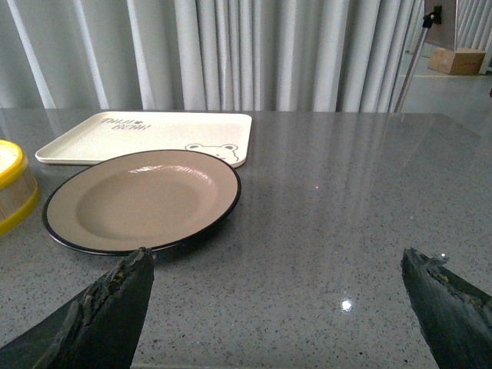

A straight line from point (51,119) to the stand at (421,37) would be 1.225 metres long.
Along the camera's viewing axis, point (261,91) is 0.777 metres out.
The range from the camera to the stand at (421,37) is 1.092 metres.
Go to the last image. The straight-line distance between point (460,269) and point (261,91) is 0.599 metres.
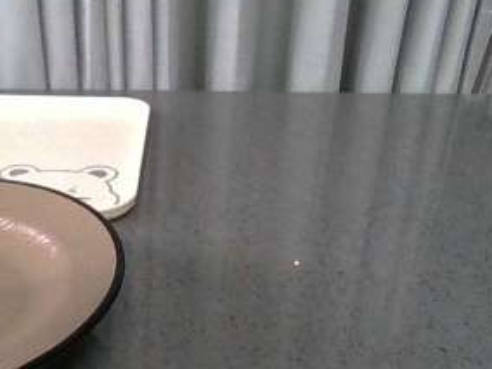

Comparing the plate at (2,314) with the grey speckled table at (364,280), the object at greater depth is the grey speckled table.
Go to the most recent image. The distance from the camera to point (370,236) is 0.513 metres.
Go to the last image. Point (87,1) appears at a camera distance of 0.757 metres.
